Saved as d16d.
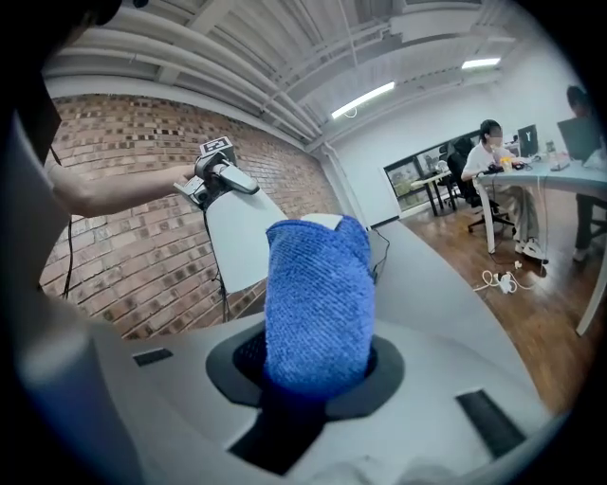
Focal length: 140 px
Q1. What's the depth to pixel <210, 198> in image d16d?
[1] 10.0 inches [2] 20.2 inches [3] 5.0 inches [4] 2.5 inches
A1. [1]

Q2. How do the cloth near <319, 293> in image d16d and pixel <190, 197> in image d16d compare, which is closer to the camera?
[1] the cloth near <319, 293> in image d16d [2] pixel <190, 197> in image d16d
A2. [1]

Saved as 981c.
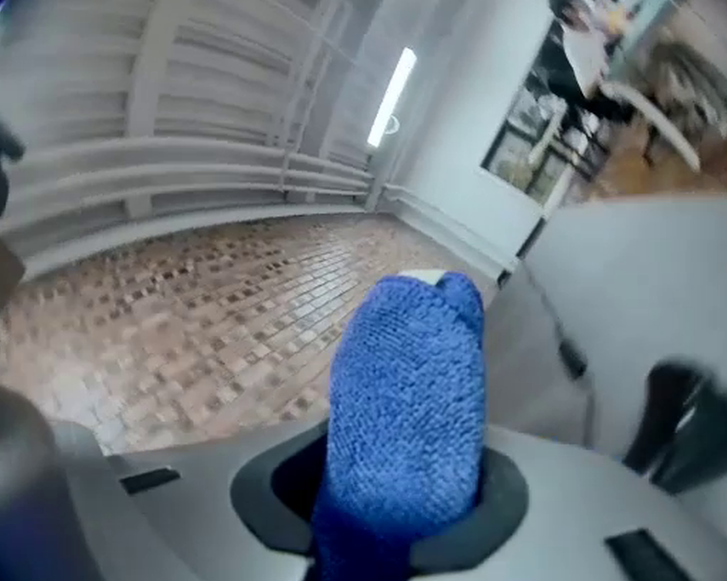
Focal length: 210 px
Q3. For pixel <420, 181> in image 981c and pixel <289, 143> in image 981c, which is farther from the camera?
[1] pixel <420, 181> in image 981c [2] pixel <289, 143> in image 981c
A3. [1]

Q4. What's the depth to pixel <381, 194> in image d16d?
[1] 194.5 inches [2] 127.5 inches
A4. [2]

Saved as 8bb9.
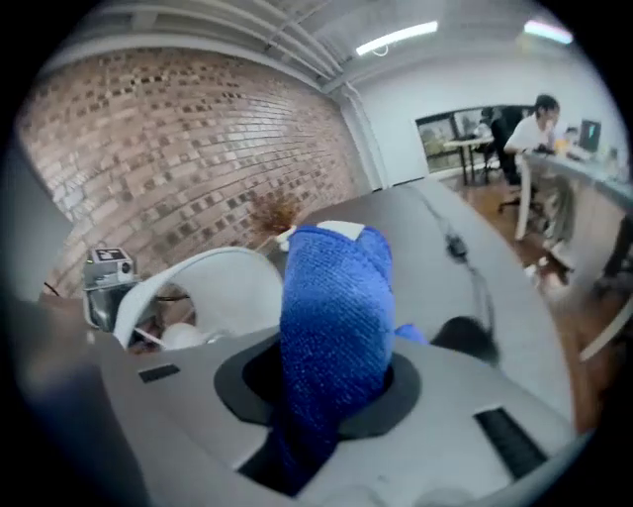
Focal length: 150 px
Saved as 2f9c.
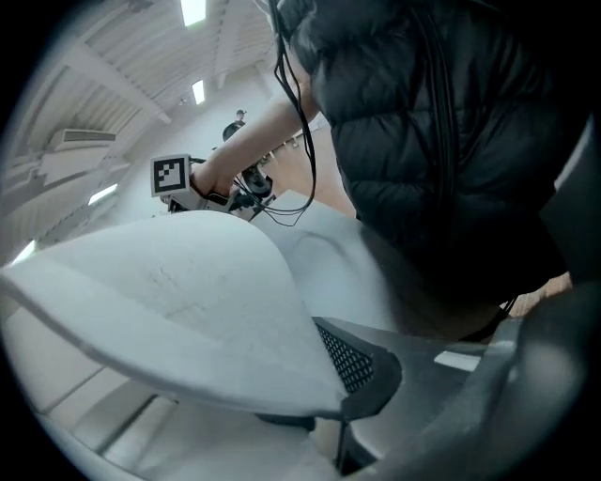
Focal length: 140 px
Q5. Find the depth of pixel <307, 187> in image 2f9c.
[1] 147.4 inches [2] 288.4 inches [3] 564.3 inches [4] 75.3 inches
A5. [4]

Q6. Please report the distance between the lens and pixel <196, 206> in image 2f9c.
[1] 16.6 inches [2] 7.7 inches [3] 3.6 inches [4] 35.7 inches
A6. [2]

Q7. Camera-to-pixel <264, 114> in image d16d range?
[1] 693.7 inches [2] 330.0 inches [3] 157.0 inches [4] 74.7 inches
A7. [4]

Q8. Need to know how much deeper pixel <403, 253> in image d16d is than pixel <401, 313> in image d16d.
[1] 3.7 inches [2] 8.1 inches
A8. [2]

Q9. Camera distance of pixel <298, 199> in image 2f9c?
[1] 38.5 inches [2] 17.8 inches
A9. [2]

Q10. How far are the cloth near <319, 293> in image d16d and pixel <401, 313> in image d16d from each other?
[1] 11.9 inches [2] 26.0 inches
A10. [1]

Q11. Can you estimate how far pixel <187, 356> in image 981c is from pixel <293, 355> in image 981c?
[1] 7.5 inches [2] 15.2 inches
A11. [2]

